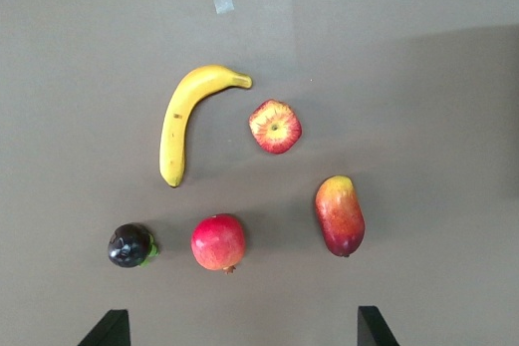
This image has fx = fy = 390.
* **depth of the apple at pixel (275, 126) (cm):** 50.0
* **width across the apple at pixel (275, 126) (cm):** 6.1
